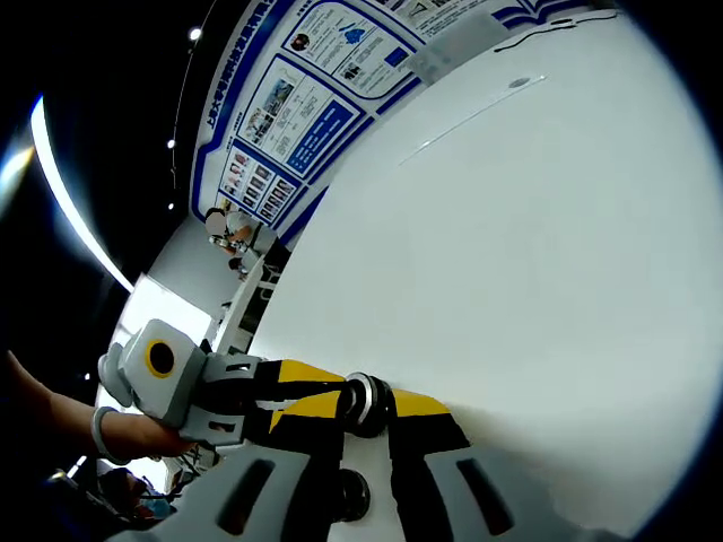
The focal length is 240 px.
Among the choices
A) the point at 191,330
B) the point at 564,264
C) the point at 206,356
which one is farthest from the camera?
the point at 191,330

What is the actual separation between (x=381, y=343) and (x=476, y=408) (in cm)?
9.3

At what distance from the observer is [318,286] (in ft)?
1.167

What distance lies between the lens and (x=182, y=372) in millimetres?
128

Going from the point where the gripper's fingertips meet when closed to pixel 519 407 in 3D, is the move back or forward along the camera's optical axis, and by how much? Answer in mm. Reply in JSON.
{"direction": "back", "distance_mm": 48}

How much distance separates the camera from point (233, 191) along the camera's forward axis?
115.59 inches

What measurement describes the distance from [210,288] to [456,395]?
443.4 centimetres

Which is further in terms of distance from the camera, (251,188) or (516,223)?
(251,188)

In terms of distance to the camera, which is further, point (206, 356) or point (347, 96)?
point (347, 96)

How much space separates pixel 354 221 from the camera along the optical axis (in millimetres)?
387

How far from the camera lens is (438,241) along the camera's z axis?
18.8 cm

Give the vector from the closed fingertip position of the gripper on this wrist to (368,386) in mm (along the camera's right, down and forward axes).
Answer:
(-2, 3, 8)

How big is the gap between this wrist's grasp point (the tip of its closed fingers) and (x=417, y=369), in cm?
3.0

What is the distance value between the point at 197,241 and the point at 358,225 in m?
4.475

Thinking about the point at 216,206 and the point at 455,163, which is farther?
the point at 216,206

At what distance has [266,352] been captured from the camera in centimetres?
40.0

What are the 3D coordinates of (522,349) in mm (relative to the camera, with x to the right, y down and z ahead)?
(74, 33, 92)

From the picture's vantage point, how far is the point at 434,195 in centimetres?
23.1

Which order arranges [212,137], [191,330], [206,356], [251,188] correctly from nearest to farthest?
[206,356], [212,137], [251,188], [191,330]

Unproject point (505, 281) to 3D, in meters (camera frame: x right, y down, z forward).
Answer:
(0.079, 0.002, 0.120)

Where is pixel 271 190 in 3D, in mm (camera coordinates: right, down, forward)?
(-1234, -1162, 2814)

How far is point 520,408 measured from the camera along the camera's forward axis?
7.7cm

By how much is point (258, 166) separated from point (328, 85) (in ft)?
4.597

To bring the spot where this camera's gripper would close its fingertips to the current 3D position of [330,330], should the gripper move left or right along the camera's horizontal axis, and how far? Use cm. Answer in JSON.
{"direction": "left", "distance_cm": 4.2}

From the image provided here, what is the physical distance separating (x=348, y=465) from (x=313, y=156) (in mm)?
2658

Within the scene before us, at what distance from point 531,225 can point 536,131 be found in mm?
118

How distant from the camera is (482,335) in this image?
114 mm
